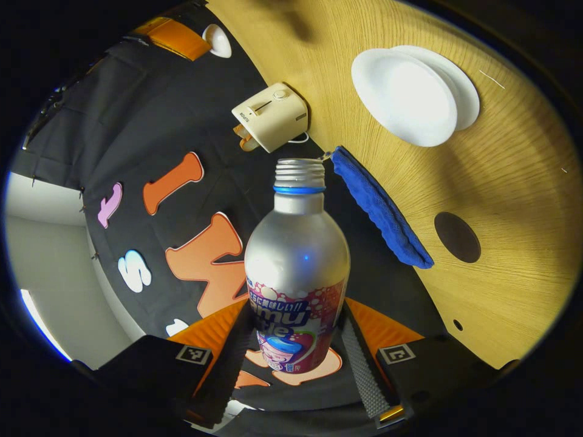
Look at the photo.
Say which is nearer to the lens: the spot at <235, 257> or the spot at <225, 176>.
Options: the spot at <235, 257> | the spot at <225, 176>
the spot at <235, 257>

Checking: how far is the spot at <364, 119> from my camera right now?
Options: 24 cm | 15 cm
24 cm

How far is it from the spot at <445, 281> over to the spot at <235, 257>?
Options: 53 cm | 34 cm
53 cm

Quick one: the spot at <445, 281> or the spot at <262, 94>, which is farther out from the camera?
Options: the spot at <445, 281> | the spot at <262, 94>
the spot at <262, 94>

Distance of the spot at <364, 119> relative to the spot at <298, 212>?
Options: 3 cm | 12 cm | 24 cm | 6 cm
24 cm

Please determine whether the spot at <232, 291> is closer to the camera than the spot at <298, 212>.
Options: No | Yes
No

